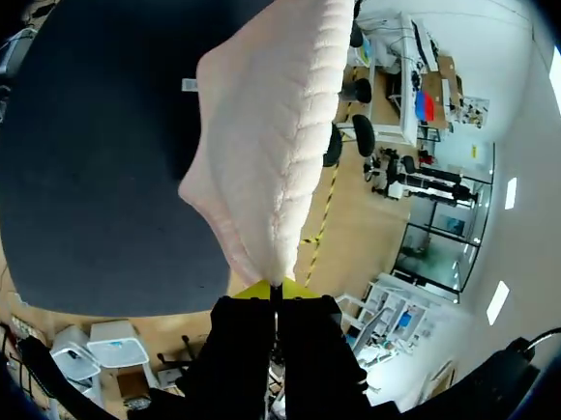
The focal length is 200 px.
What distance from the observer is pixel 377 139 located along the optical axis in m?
1.657

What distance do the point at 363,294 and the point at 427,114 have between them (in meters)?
2.992

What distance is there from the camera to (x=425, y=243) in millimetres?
3375

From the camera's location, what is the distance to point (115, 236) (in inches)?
12.99

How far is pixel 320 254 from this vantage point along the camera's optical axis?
6.643ft

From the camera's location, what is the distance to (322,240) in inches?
77.92

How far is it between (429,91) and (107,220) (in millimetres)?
2687

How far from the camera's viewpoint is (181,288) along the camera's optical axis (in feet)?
1.502

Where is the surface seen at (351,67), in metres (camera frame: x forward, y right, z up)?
(1.629, 0.738, 1.473)

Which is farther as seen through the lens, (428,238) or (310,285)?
(428,238)

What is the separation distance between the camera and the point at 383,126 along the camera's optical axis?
1.343 m

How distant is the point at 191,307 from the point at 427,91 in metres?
2.655

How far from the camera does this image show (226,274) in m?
0.538

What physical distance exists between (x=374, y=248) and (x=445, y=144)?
272.3cm

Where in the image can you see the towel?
(269,143)

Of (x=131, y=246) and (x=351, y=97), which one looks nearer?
(x=131, y=246)

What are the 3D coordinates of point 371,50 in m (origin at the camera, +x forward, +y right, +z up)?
(1.468, 0.953, 1.650)

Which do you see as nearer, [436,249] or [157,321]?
[157,321]
